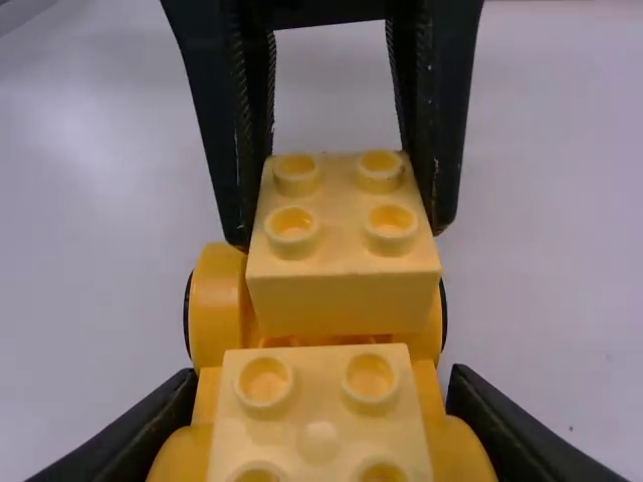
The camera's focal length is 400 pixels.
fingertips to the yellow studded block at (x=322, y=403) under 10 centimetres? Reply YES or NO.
YES
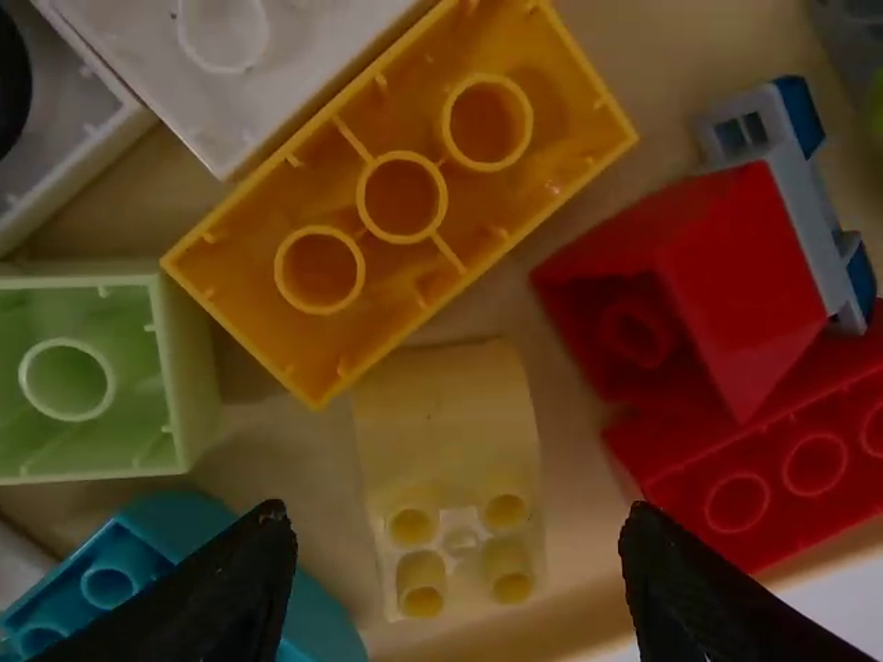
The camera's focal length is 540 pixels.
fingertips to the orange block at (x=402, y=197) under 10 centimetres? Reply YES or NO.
YES
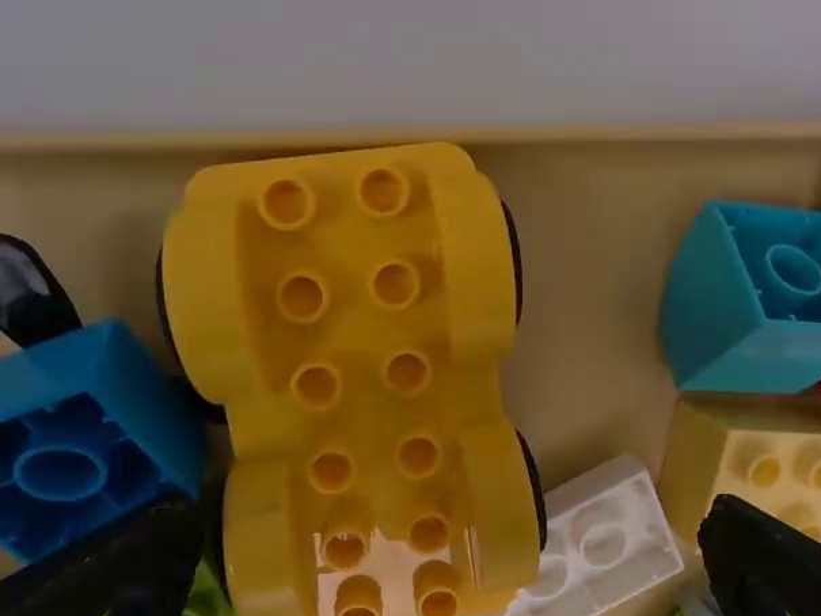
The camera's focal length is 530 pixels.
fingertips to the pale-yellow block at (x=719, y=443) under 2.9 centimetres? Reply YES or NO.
NO
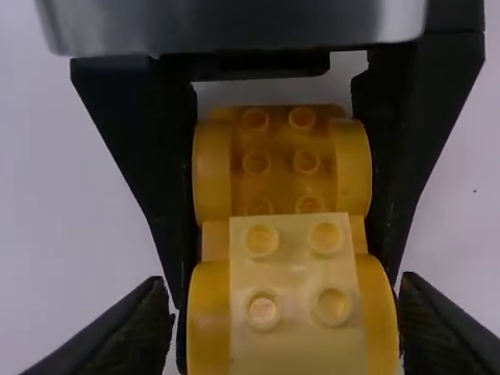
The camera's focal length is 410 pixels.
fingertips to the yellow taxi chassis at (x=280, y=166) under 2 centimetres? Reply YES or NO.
NO
